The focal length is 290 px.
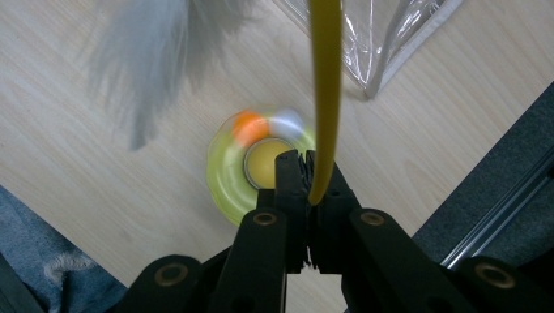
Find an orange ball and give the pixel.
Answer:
(250, 125)

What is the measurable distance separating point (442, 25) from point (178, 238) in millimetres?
312

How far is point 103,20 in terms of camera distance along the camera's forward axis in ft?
0.76

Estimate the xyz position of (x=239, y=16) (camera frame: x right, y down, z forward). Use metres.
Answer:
(-0.032, -0.120, 0.243)

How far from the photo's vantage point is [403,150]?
0.878ft

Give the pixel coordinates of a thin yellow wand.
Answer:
[324,98]

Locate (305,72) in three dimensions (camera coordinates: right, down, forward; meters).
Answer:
(0.025, -0.075, 0.252)

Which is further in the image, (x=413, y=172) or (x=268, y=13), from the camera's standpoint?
(x=413, y=172)

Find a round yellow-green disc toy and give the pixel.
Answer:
(230, 171)

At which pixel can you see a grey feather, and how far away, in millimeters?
(149, 61), 236 millimeters

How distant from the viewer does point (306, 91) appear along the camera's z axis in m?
0.25

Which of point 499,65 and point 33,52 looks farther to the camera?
point 499,65

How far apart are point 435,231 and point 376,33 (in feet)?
3.08

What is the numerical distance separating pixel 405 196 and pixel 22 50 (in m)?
0.35

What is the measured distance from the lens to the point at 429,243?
0.98 meters

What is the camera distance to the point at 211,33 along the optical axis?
0.24 metres

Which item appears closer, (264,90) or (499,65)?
(264,90)

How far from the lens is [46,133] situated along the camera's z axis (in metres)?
0.23

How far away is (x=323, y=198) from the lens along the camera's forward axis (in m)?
0.08

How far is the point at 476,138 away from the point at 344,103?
0.14 meters

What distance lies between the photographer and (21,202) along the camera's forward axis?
0.24 meters
